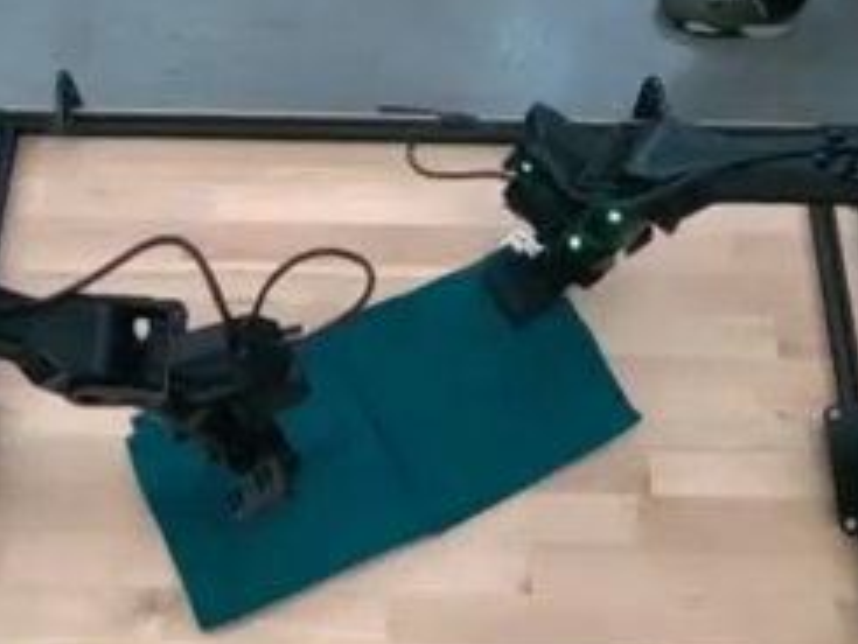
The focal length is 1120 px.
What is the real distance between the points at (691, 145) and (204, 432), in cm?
44.1
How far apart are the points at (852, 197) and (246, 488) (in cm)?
49.4
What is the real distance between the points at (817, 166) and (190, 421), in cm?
49.9
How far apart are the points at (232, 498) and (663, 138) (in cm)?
44.2
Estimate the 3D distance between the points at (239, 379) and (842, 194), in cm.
43.6
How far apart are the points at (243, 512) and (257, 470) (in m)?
0.035
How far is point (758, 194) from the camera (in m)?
0.811
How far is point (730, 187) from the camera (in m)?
0.823
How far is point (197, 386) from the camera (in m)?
0.827
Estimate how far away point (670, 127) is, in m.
0.873
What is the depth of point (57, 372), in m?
0.780
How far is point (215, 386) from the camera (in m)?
0.822
